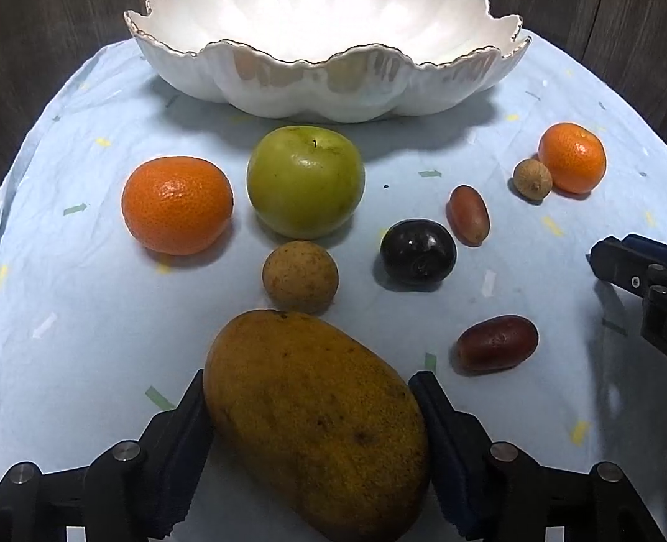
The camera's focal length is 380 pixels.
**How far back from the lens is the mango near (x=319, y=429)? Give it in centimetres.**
8 cm

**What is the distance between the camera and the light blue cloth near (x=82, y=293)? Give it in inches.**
5 in

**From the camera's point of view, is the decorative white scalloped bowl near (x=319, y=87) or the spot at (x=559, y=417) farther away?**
The decorative white scalloped bowl near (x=319, y=87)

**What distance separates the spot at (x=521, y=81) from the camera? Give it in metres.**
0.29 m

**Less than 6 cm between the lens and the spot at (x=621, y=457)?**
Nope

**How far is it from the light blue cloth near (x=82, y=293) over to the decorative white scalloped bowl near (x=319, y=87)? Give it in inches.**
5 in

